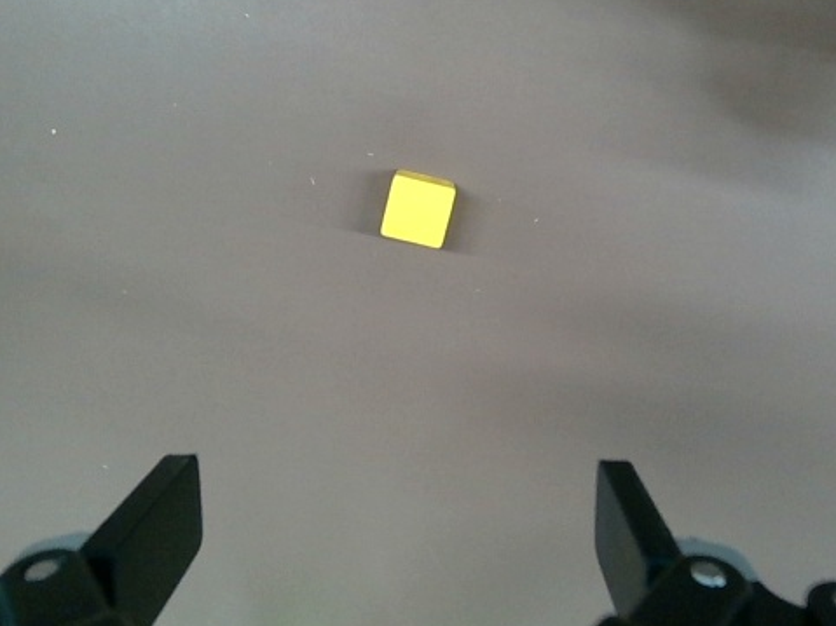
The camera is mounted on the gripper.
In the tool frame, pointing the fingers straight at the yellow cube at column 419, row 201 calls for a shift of 0.9 centimetres left and 4.0 centimetres up.
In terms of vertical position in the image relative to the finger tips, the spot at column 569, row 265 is further up.
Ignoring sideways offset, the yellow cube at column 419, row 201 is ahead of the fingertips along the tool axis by 37.3 centimetres.
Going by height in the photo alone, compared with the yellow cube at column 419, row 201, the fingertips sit lower.
